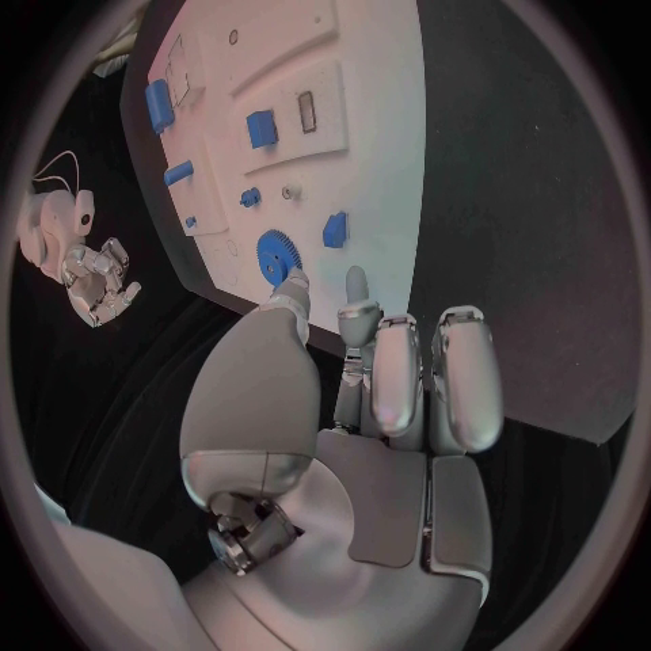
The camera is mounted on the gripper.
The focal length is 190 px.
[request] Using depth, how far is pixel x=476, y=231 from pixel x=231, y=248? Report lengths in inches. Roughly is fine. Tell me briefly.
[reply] Around 12 in, point to point.
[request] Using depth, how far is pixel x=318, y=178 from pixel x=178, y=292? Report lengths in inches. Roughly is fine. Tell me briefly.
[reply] Around 41 in, point to point.
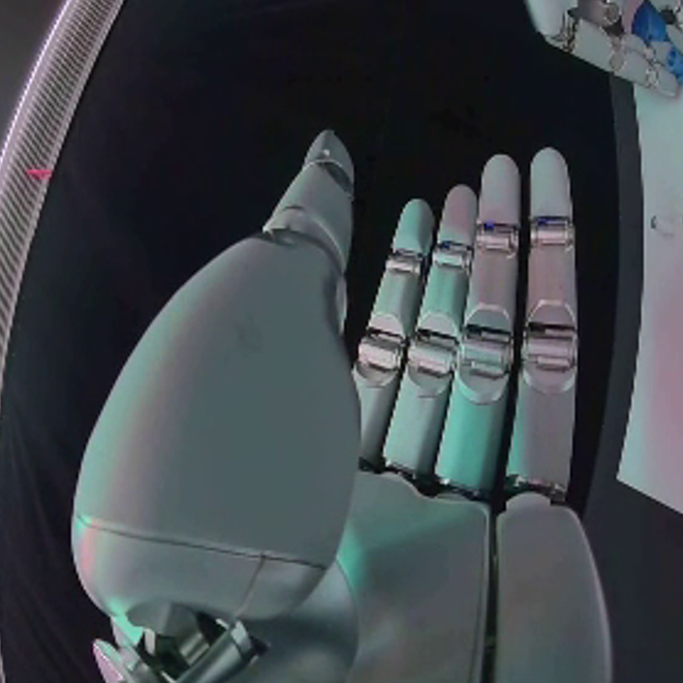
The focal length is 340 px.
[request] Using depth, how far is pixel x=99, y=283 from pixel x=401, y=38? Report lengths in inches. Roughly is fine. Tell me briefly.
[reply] Around 34 in, point to point.
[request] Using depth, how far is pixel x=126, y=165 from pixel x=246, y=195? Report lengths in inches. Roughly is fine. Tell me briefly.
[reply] Around 17 in, point to point.
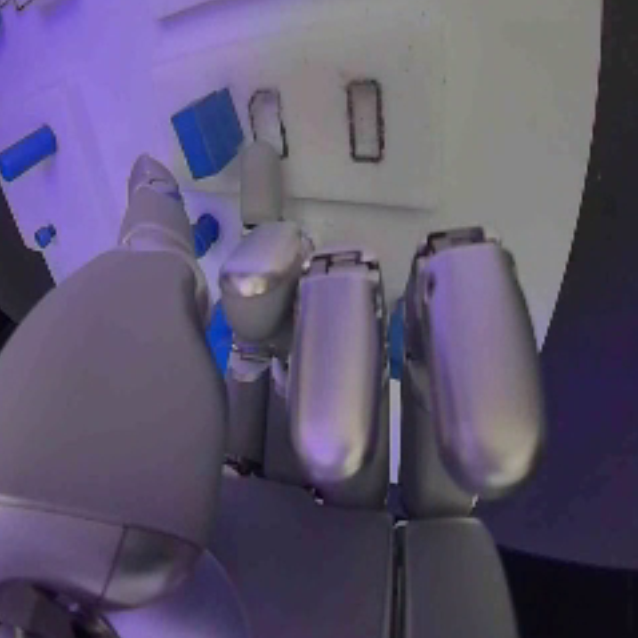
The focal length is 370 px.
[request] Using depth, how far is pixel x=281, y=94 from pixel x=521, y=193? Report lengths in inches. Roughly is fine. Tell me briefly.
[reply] Around 4 in, point to point.
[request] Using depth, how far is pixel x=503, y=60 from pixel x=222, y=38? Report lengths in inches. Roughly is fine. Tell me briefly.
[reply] Around 4 in, point to point.
